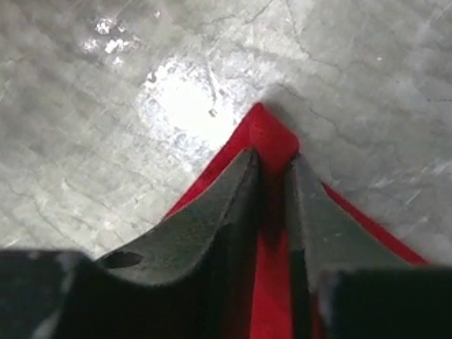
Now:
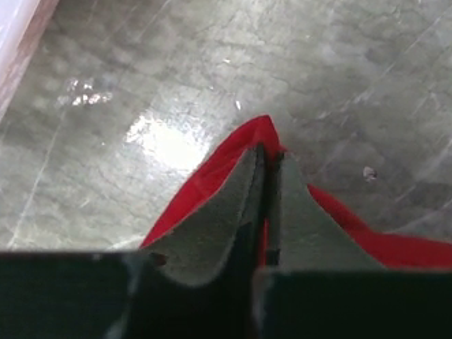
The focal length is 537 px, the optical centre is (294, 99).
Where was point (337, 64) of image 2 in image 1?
[419, 111]
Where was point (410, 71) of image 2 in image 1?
out of view
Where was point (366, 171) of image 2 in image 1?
hidden
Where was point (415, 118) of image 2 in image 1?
out of view
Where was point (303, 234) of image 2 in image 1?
on the gripper
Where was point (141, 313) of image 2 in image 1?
on the gripper
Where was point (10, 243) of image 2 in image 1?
out of view
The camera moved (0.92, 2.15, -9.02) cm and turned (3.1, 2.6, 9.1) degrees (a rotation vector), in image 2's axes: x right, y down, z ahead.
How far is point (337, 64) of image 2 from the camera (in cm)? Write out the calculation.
Same point in image 1: (419, 111)
Lens distortion: small
Without the rotation = (419, 111) rotated by (-3.1, -2.6, -9.1) degrees = (396, 122)
Disparity in x = 396 − 337 = 59 px
Pixels from centre = 396 − 294 = 102 px
Depth = (focal length × move right − pixels from centre × move ahead) ÷ disparity = (537 × 0.92 − 102 × (-9.02)) ÷ 59 = (494.04 − (-920.04)) ÷ 59 = 1414.08 ÷ 59 = 24.0 cm
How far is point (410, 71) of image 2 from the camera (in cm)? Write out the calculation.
Same point in image 1: out of view, so can't triangulate
Estimated depth ≈ 24.0 cm
